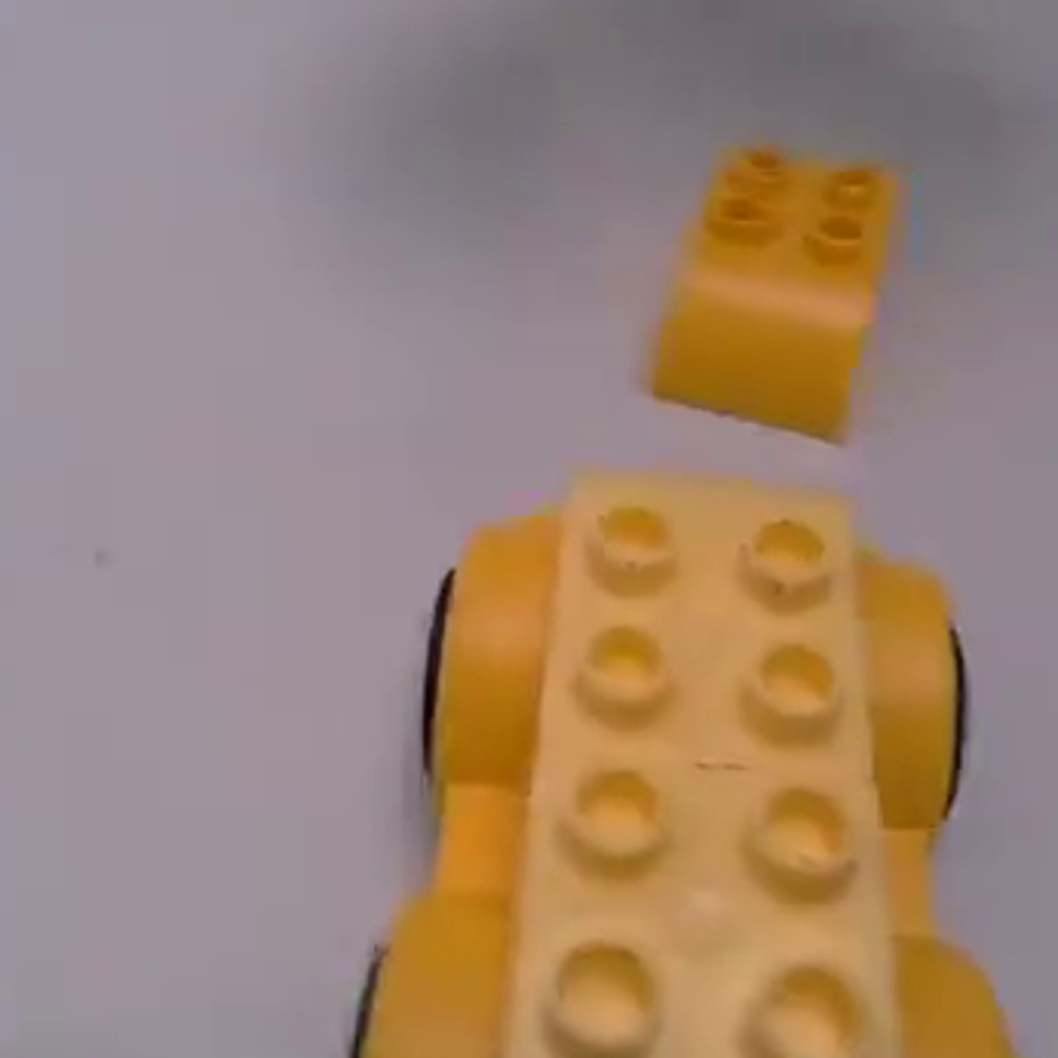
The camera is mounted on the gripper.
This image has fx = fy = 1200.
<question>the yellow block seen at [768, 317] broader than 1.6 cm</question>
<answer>Yes</answer>
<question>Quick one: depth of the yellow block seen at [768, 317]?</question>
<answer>19.2 cm</answer>
